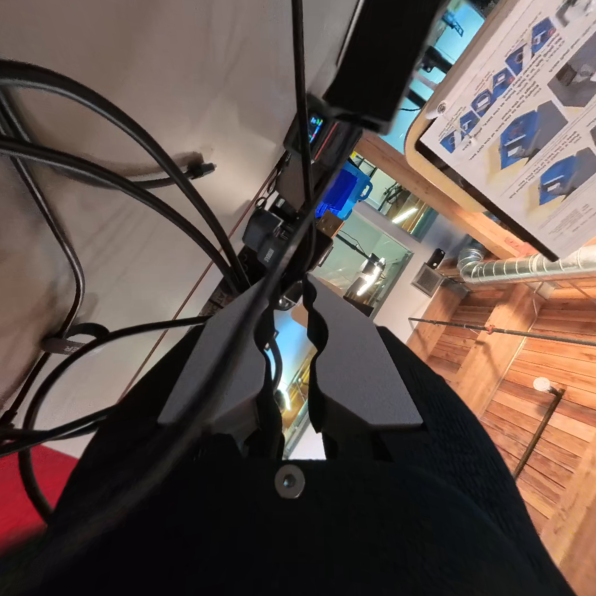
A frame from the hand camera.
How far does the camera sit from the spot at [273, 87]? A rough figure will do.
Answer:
approx. 10 inches
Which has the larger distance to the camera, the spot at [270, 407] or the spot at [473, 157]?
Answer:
the spot at [473, 157]
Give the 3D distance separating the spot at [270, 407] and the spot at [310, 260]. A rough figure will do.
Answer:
approx. 3 inches
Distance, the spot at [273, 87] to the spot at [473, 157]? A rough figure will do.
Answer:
approx. 15 inches
